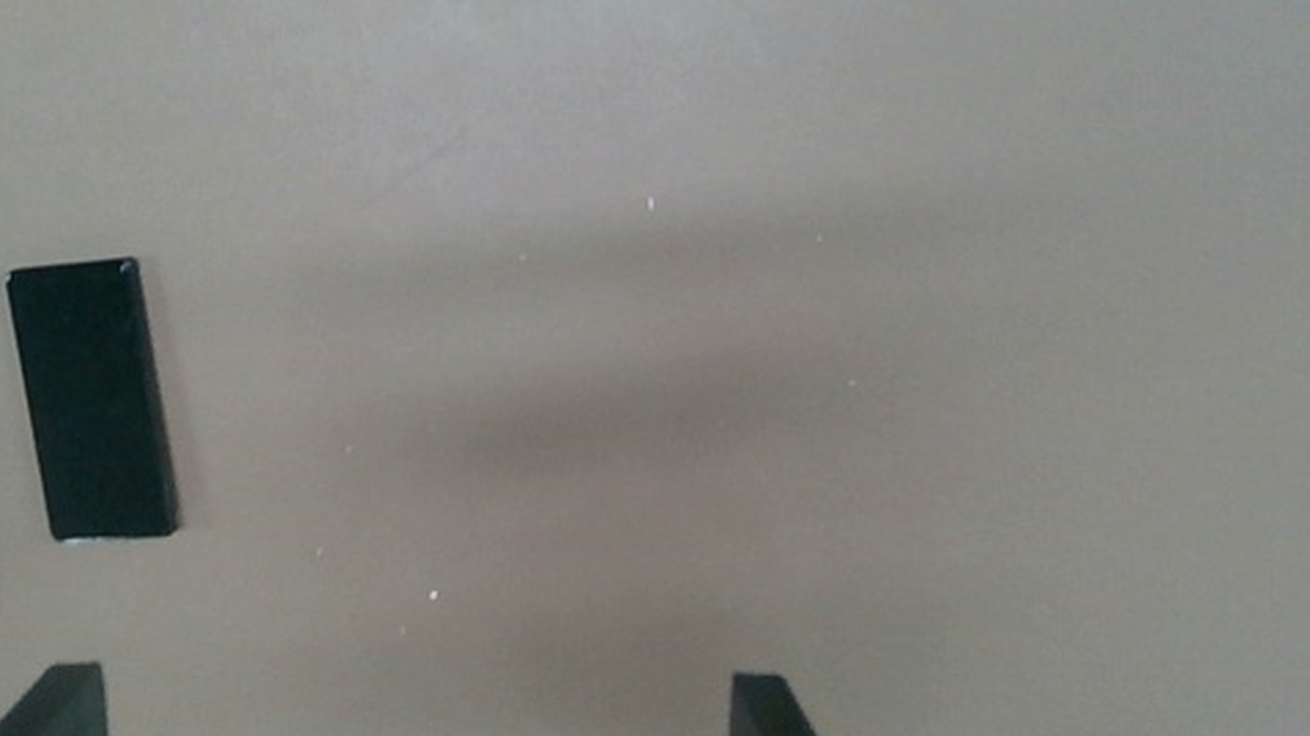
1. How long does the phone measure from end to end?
158mm
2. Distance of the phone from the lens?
577mm
